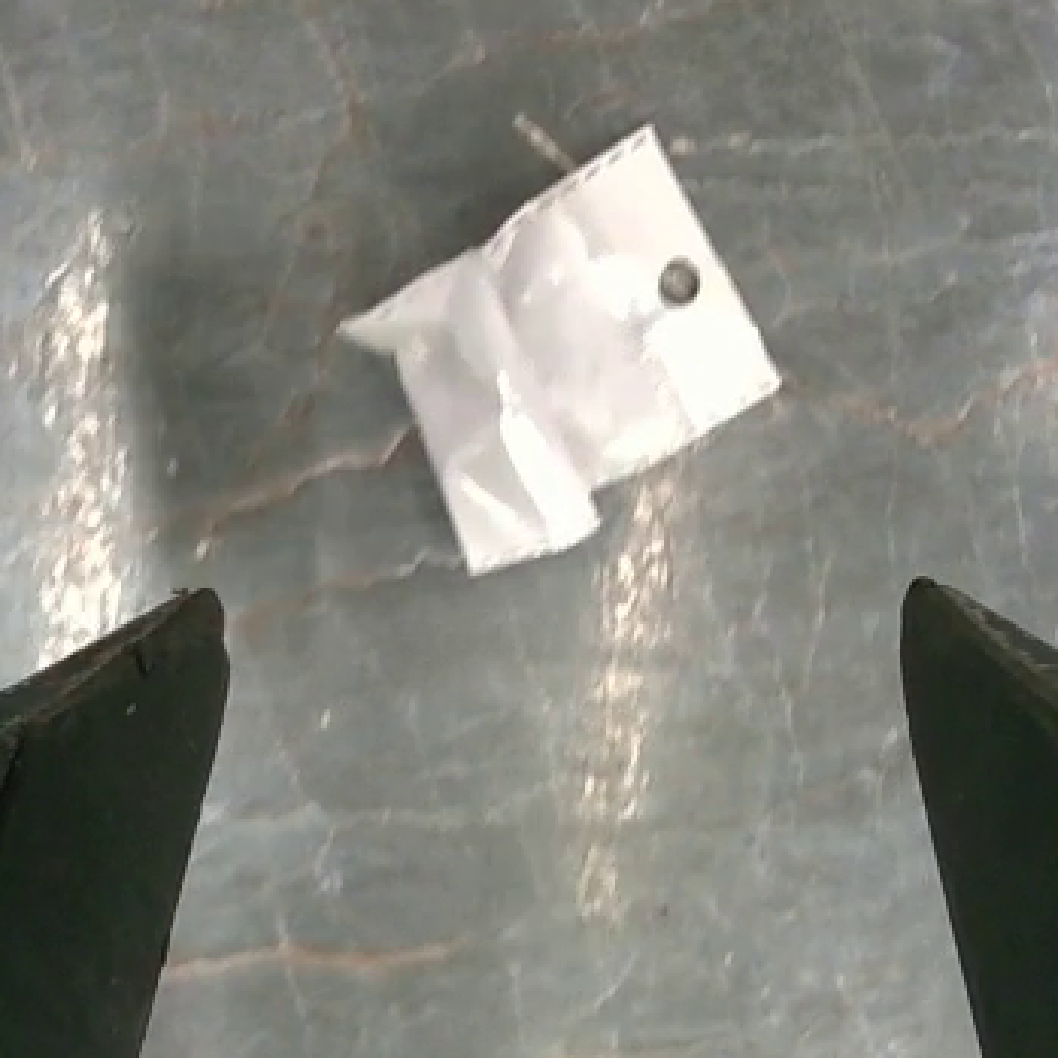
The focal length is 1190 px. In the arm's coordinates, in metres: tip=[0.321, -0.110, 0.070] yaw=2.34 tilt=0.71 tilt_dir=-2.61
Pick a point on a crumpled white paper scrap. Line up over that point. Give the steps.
Crumpled white paper scrap: at (565, 377)
Spot straight below the gripper: (500, 535)
Error right in the picture ≈ 0.012 m
Error up in the picture ≈ 0.026 m
Picture right, in the arm's axes = (cos(yaw), sin(yaw)) = (cos(2.34), sin(2.34)) = (-0.696, 0.718)
Picture up, in the arm's axes = (-sin(yaw), cos(yaw)) = (-0.718, -0.696)
Move = error right · picture right + error up · picture up = 0.012 · (-0.696, 0.718) + 0.026 · (-0.718, -0.696) = (-0.027, -0.009) m
Target = tip + move = (0.321, -0.110) + (-0.027, -0.009) = (0.294, -0.119) m
Distance to move = √((-0.027)² + (-0.009)²) = 0.028 m
Lined up before moving (within 0.02 m)? 0.028 ≥ 0.02, so no
